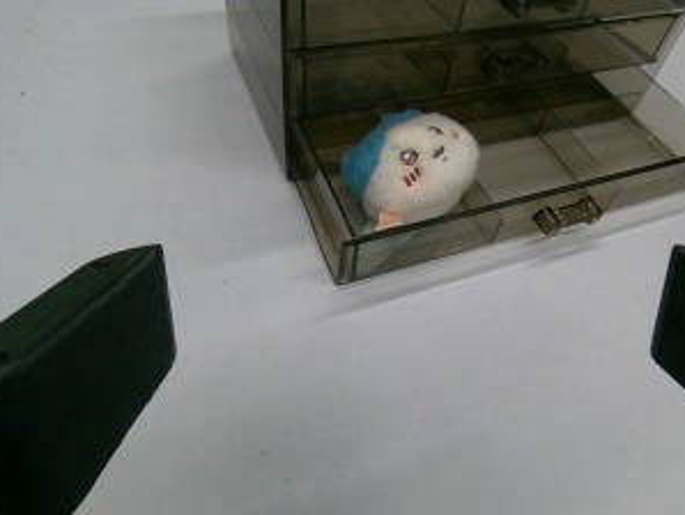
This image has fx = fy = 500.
To fit around the small white plush toy at column 410, row 164, the fingers should spread 0.06 metres.
The camera is separated from the small white plush toy at column 410, row 164 by 0.21 metres.
